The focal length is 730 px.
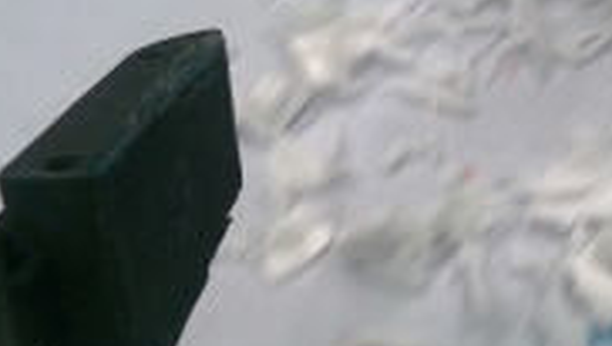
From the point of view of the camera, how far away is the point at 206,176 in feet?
0.331

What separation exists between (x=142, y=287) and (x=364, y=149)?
0.487 feet

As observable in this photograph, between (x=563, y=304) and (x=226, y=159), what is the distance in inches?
4.17

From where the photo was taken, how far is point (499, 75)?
22.9 centimetres

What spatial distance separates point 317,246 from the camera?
211 mm

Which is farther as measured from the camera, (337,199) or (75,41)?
(75,41)

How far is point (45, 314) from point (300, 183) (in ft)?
0.492

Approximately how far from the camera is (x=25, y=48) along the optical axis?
32.8cm

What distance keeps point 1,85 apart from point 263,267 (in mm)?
160

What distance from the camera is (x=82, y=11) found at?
333mm

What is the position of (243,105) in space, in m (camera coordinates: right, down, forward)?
(-0.020, -0.024, 0.260)

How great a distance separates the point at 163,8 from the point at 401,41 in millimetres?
112

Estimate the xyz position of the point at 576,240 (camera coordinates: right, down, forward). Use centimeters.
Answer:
(7.0, 1.8, 18.2)

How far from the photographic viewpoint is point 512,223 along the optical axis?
0.192 m

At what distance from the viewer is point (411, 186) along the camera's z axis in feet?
0.697

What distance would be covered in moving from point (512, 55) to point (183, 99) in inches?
6.45

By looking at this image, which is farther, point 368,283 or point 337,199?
point 337,199

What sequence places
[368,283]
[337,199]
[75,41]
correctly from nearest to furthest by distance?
[368,283], [337,199], [75,41]

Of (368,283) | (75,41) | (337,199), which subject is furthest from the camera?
(75,41)

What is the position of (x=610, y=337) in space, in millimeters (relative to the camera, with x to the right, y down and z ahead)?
(73, 40, 166)

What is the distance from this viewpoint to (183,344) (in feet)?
0.683

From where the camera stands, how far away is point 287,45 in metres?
0.274
